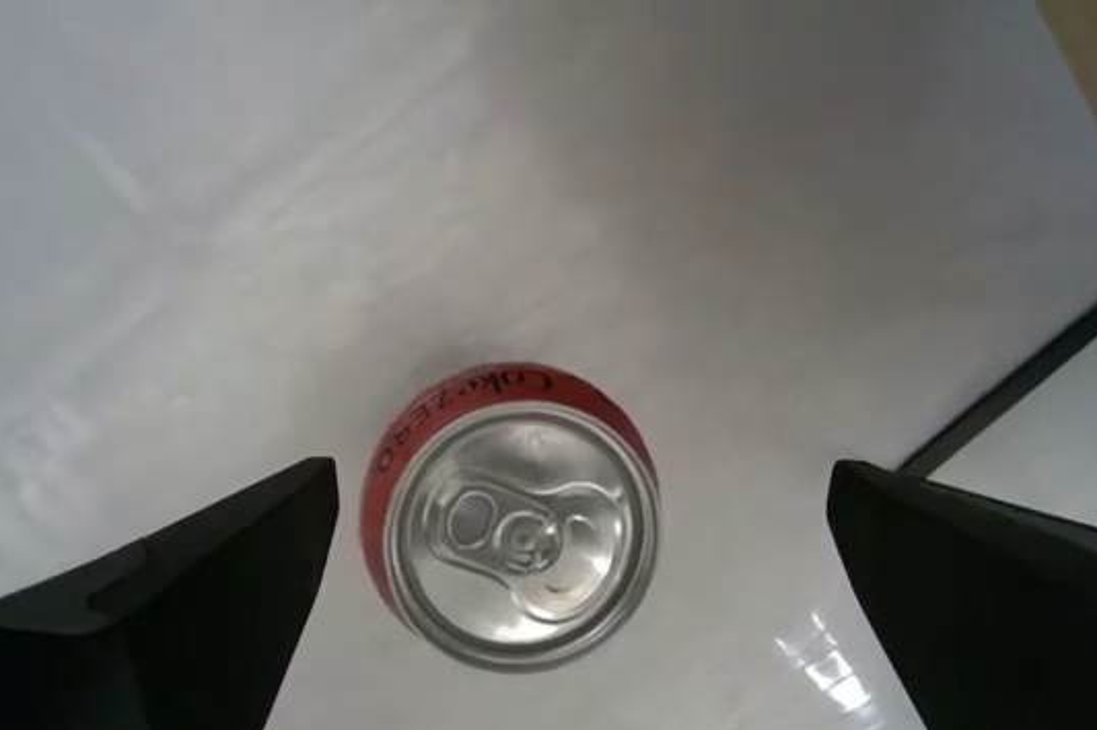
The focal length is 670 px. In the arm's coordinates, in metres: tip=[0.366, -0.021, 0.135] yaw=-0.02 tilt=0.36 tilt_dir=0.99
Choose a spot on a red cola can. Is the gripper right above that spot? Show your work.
Red cola can: at (513, 502)
Going straight down, the gripper lands at: (531, 473)
Error right in the image ≈ -0.004 m
Error up in the image ≈ -0.006 m
Image right, in the arm's axes = (cos(yaw), sin(yaw)) = (cos(-0.02), sin(-0.02)) = (1.000, -0.020)
Image up, in the arm's axes = (-sin(yaw), cos(yaw)) = (0.020, 1.000)
Move = error right · image right + error up · image up = -0.004 · (1.000, -0.020) + (-0.006) · (0.020, 1.000) = (-0.004, -0.006) m
Goal = tip + move = (0.366, -0.021) + (-0.004, -0.006) = (0.362, -0.027) m
Distance to move = √((-0.004)² + (-0.006)²) = 0.007 m
Lined up (within 0.02 m)? 0.007 < 0.02, so yes
